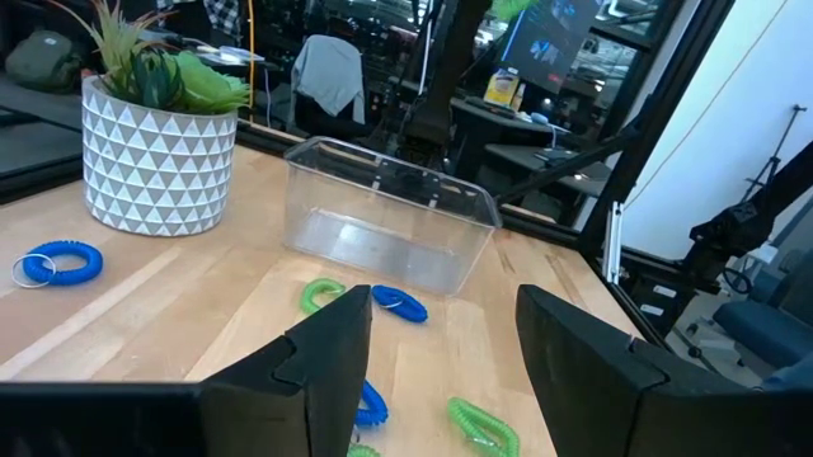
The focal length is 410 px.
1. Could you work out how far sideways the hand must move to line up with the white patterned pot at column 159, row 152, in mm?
left by 236 millimetres
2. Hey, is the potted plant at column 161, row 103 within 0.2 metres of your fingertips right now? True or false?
false
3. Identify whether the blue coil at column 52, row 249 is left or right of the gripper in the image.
left
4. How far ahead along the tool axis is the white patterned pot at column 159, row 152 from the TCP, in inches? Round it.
about 11 inches
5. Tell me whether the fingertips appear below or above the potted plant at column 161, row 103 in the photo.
below
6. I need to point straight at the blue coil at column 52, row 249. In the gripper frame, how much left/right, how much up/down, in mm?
left by 302 millimetres; down by 70 millimetres
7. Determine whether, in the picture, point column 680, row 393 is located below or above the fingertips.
below
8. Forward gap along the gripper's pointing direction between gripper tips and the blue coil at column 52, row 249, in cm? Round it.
about 21 centimetres
